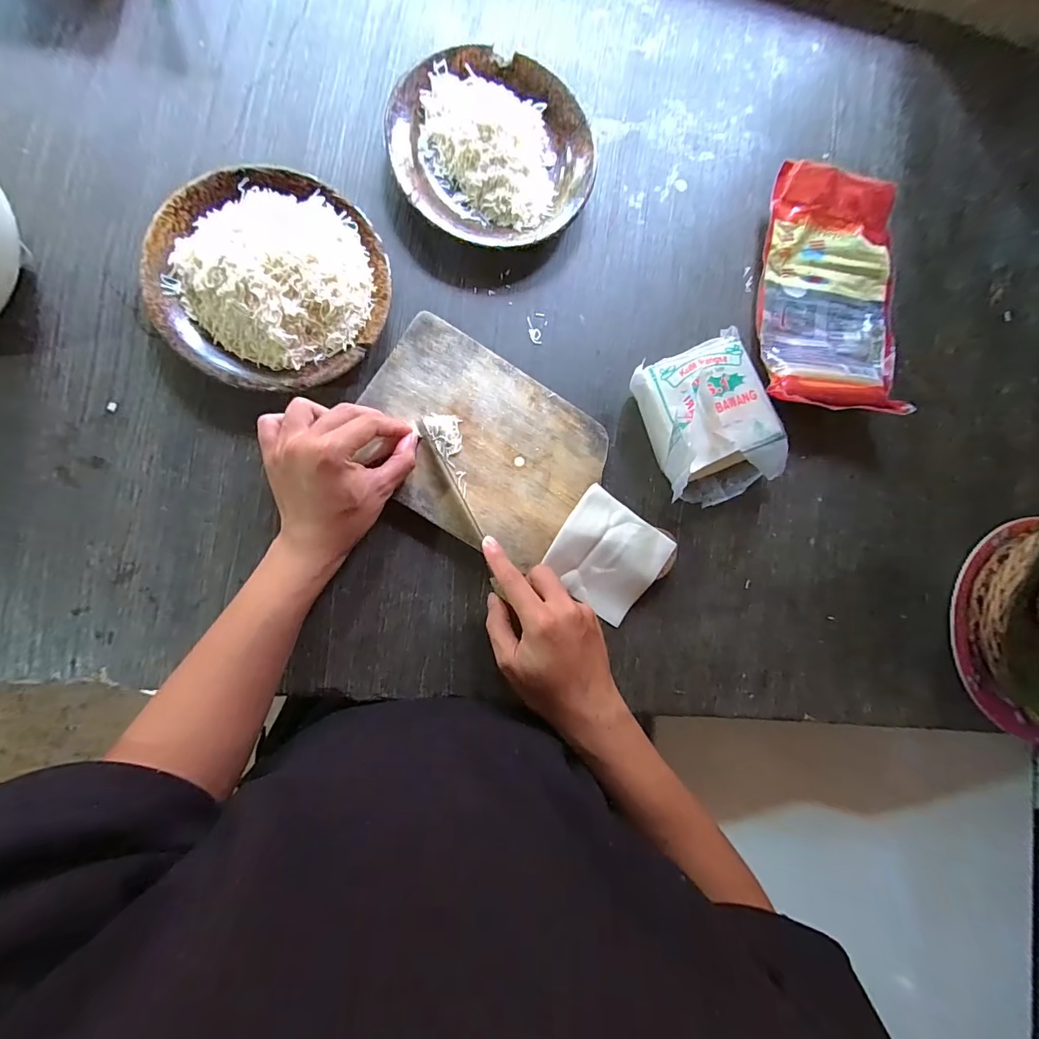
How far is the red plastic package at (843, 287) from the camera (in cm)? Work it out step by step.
Edges: (814, 161), (835, 410)
Actual span ≈ 25.6 cm
Span in the image = √((835 − 814)² + (410 − 161)²) = 250 px
Focal length ≈ 450 px
Depth = focal length × actual span ÷ span in the image = 450 × 25.6 ÷ 250 = 46.1 cm
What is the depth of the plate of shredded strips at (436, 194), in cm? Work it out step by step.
Edges: (385, 145), (595, 147)
Actual span ≈ 19.3 cm
Span in the image = √((595 − 385)² + (147 − 145)²) = 210 px
Depth = focal length × actual span ÷ span in the image = 450 × 19.3 ÷ 210 = 41.4 cm
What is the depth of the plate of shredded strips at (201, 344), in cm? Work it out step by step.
Edges: (139, 279), (391, 279)
Actual span ≈ 20.8 cm
Span in the image = 391 − 139 = 252 px
Depth = focal length × actual span ÷ span in the image = 450 × 20.8 ÷ 252 = 37.1 cm
